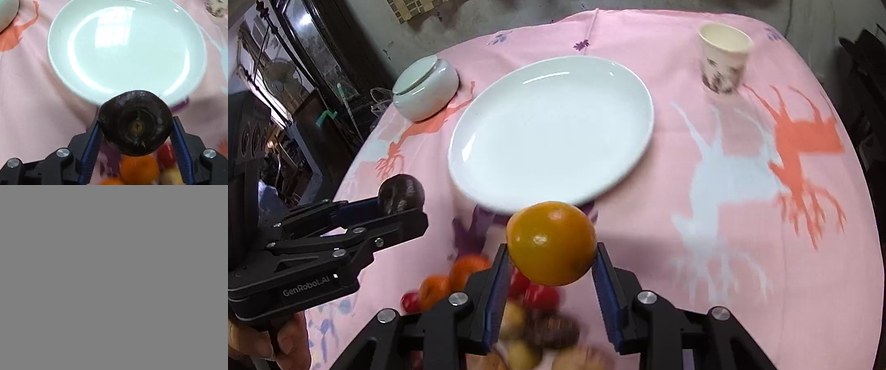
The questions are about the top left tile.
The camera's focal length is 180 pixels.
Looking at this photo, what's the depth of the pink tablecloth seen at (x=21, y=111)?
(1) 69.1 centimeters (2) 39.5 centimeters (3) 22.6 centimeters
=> (3) 22.6 centimeters
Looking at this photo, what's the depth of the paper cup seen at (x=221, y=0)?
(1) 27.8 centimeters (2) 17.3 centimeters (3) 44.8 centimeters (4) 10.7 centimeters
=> (1) 27.8 centimeters
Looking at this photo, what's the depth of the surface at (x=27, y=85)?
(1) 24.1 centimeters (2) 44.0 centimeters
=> (1) 24.1 centimeters
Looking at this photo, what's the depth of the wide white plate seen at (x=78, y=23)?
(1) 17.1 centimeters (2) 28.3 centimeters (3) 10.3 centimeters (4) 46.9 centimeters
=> (2) 28.3 centimeters
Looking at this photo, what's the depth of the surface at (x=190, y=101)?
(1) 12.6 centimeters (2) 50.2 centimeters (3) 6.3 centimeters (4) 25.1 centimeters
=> (4) 25.1 centimeters
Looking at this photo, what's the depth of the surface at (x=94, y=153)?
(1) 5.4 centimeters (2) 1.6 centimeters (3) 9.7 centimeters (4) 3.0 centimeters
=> (3) 9.7 centimeters
